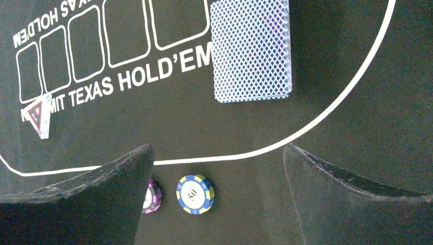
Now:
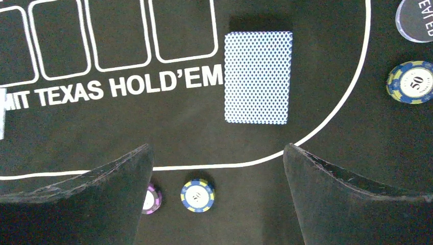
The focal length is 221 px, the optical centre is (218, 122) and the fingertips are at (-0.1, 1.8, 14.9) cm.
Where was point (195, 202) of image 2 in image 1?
[191, 201]
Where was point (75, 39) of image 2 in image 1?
[94, 42]
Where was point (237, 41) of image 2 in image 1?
[222, 10]
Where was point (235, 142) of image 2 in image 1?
[231, 129]
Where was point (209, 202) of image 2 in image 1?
[205, 202]
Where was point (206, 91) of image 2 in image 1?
[200, 73]
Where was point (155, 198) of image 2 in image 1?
[152, 195]
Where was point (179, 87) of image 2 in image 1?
[175, 72]
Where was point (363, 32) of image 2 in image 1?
out of view
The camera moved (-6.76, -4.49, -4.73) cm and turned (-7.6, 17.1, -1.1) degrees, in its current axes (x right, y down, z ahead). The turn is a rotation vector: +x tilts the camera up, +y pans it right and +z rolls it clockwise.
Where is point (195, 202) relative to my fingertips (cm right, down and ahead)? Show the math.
Same point in image 1: (191, 201)
Lens distortion: small
With the camera's turn undone = (191, 201) rotated by (7.6, -17.1, 1.1) degrees = (120, 173)
Disparity in x = 120 - 195 = -75 px
Pixels from centre = 120 - 218 = -98 px
Depth = (focal length × move right - pixels from centre × move ahead) / disparity = (221 × (-6.76) - (-98) × (-4.73)) / (-75) = (-1493.96 - 463.54) / (-75) = -1957.5 / (-75) = 26.1 cm
Right of the camera = (x - centre x) × depth / focal length = (195 - 218) × 26.1 / 221 = -2.7 cm
Down from the camera = (y - centre y) × depth / focal length = (202 - 122) × 26.1 / 221 = 9.4 cm
From the fingertips = (right, down, depth) - fingertips = (-2.7, 9.4, 26.1) - (-0.1, 1.8, 14.9) = (-2.6, 7.6, 11.2) cm
Between the fingers? no
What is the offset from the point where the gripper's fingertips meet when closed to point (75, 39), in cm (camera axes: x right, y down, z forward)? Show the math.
Same point in image 1: (94, 42)
Lens distortion: small
With the camera's turn undone = (94, 42) rotated by (7.6, -17.1, 1.1) degrees = (-27, -26)
Disparity in x = -27 - 75 = -102 px
Pixels from centre = -27 - 218 = -245 px
Depth = (focal length × move right - pixels from centre × move ahead) / disparity = (221 × (-6.76) - (-245) × (-4.73)) / (-102) = (-1493.96 - 1158.85) / (-102) = -2652.81 / (-102) = 26.0 cm
Right of the camera ≈ -17.1 cm
Down from the camera ≈ -10.0 cm
From the fingertips = (right, down, depth) - fingertips = (-17.1, -10.0, 26.0) - (-0.1, 1.8, 14.9) = (-17.0, -11.8, 11.1) cm
Between the fingers? no
